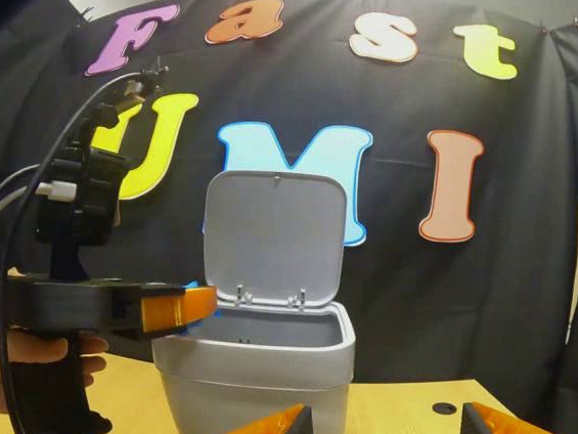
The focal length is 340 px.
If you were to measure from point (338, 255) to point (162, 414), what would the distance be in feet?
1.549

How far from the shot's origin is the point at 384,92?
70.9 centimetres

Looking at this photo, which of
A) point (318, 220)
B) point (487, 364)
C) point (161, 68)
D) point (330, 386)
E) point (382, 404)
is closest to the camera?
point (330, 386)

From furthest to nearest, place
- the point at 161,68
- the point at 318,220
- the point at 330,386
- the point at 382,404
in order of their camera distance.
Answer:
1. the point at 161,68
2. the point at 382,404
3. the point at 318,220
4. the point at 330,386

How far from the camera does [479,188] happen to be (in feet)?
2.236

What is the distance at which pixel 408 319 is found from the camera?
2.239 ft

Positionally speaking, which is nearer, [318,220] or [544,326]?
[318,220]

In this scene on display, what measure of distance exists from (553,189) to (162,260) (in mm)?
967

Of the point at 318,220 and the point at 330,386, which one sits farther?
the point at 318,220

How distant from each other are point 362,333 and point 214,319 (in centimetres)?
39.1

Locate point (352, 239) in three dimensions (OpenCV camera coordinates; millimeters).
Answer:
(130, 51, 656)

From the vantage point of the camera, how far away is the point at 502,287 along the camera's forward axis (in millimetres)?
663

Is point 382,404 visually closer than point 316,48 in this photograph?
Yes

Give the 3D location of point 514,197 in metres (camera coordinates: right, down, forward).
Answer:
(0.553, -0.080, 0.675)

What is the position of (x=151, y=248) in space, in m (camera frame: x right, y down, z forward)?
(-0.322, 0.065, 0.706)

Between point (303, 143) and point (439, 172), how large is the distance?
1.027ft

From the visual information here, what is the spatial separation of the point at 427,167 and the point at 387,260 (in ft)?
0.845

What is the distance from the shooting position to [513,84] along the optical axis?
2.299 ft

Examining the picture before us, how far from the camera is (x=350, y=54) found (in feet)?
2.405

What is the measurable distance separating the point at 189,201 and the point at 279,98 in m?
0.324

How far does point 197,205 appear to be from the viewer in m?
0.704

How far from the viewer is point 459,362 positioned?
0.665 metres

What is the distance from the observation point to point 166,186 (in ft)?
2.336
